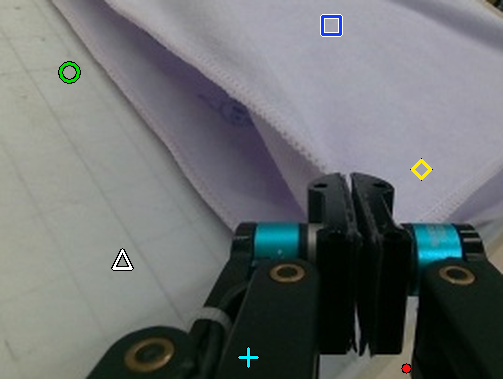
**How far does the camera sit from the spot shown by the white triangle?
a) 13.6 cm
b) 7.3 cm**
a

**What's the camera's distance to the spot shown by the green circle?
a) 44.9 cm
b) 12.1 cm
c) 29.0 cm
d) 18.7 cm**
d

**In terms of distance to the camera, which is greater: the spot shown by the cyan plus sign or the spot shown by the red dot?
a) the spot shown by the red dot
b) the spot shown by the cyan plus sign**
a

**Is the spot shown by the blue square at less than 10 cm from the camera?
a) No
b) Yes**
a

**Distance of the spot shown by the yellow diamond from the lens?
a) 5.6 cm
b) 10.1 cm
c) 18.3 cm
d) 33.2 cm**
c

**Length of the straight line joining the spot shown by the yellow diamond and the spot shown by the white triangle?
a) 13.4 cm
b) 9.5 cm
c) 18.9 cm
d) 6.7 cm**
a

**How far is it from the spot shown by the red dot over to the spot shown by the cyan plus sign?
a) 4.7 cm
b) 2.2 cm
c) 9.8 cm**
c

